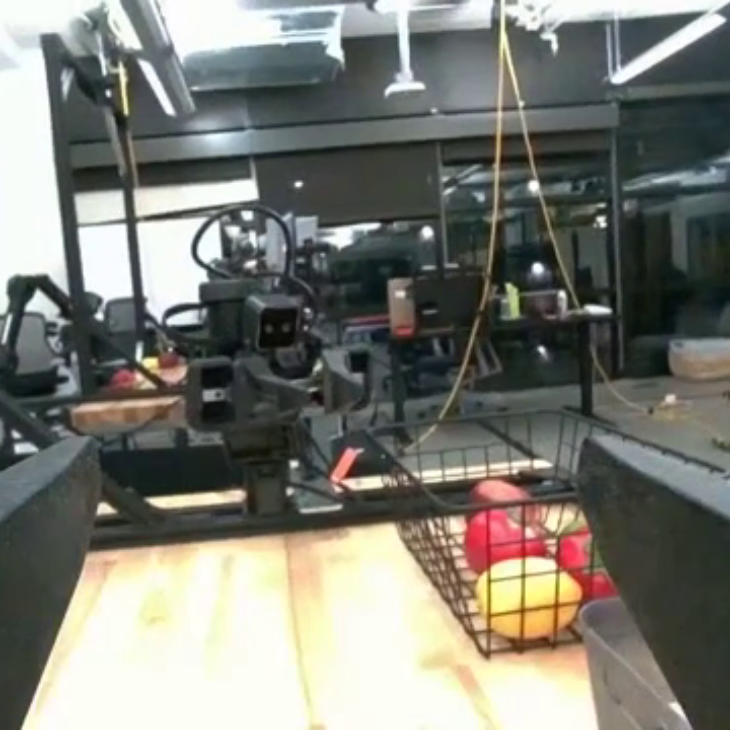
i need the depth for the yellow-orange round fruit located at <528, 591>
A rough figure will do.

The camera is 49 cm from the yellow-orange round fruit located at <528, 591>.

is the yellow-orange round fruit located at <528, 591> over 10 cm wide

nope

